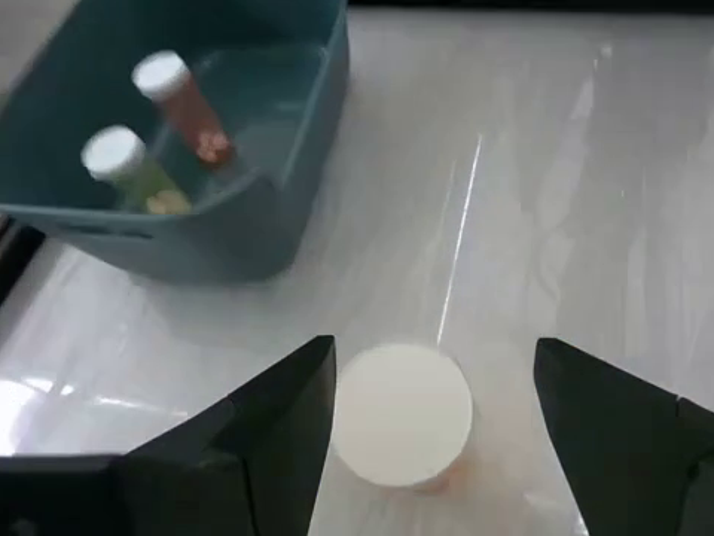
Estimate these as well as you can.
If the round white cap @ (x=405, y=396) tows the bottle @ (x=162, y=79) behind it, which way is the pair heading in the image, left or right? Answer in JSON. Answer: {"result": "right"}
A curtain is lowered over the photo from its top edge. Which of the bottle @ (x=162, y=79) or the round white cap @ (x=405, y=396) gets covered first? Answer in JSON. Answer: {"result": "the bottle"}
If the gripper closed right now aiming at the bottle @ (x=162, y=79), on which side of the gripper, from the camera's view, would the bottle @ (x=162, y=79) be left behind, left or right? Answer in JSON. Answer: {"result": "left"}
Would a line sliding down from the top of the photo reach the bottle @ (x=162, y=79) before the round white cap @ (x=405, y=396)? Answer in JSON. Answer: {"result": "yes"}
